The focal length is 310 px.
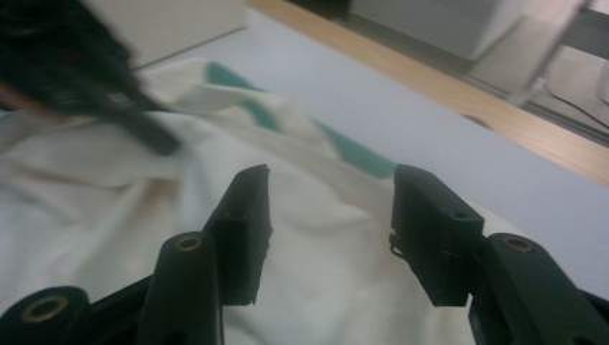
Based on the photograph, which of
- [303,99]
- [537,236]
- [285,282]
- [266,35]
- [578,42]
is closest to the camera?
[285,282]

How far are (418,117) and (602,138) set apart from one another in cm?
150.9

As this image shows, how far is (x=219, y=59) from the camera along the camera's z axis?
40.9cm

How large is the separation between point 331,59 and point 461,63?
4.704ft

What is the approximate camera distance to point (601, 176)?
32.9 cm

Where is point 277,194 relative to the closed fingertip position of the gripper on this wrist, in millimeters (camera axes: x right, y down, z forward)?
(-28, 10, 115)

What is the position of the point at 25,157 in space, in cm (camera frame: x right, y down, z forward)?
(-20.7, -1.1, 23.0)

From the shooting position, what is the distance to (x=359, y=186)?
0.785ft

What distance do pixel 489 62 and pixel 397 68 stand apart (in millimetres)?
1525

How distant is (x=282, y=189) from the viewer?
0.23 metres

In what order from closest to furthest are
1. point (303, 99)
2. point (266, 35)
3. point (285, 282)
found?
point (285, 282)
point (303, 99)
point (266, 35)

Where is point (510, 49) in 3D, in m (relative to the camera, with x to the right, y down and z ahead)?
(1.163, -0.689, 1.743)

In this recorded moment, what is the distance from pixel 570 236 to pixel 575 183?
0.07 m

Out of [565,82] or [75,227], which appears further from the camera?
[565,82]

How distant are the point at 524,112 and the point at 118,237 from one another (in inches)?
18.27

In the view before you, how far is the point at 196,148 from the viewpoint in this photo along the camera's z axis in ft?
0.78

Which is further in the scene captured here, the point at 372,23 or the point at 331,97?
the point at 372,23

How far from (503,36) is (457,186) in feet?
6.67

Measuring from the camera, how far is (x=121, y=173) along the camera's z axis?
238mm

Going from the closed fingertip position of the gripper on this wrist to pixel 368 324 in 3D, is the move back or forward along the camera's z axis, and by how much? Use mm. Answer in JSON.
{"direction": "forward", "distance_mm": 72}

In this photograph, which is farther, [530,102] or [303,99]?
[530,102]

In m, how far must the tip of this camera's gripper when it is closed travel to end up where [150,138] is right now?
0.16

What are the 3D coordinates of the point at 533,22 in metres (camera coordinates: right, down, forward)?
(1.477, -0.963, 1.992)

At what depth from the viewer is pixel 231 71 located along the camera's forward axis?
392mm

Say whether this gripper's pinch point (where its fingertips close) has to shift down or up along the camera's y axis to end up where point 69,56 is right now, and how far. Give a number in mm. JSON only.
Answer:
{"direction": "up", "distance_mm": 75}

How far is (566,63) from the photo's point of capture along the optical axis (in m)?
1.69

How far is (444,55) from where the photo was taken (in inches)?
63.28
